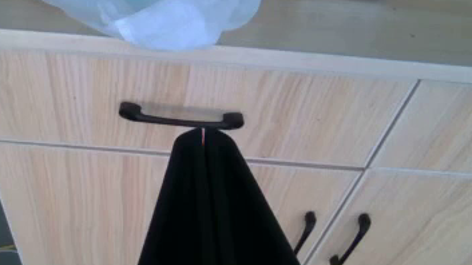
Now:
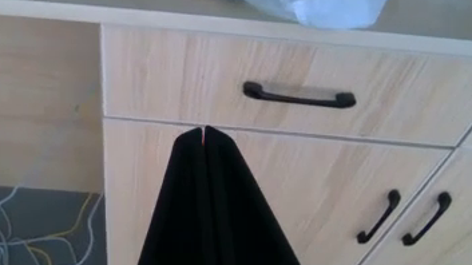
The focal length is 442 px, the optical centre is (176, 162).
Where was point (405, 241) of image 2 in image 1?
[333, 263]
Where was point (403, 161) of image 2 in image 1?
[310, 183]
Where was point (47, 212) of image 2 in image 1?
[0, 222]
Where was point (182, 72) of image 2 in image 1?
[51, 93]
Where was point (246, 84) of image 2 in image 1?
[123, 105]
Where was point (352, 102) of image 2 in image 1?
[240, 123]
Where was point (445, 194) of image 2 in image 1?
[365, 216]
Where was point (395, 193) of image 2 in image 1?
[311, 215]
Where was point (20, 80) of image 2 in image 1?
out of view
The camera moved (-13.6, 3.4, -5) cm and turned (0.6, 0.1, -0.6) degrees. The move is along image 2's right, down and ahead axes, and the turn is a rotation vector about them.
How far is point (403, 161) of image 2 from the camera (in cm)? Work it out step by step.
Same point in image 1: (310, 183)
Lens distortion: small
With the camera's turn undone = (310, 183) rotated by (-0.6, -0.1, 0.6) degrees = (309, 189)
Shift in x = 309 - 403 = -94 px
Pixels from centre = 309 - 176 = 133 px
Depth = (focal length * move right - pixels from centre * move ahead) / shift = (442 * (-13.6) - 133 * (-5)) / (-94) = (-6011.2 - (-665)) / (-94) = -5346.2 / (-94) = 56.9 cm
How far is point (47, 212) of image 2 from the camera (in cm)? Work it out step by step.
Same point in image 1: (0, 222)
Lens distortion: small
With the camera's turn undone = (0, 222) rotated by (-0.6, -0.1, 0.6) degrees = (-2, 225)
Shift in x = -2 - 47 = -49 px
Pixels from centre = -2 - 176 = -178 px
Depth = (focal length * move right - pixels from centre * move ahead) / shift = (442 * (-13.6) - (-178) * (-5)) / (-49) = (-6011.2 - 890) / (-49) = -6901.2 / (-49) = 140.8 cm
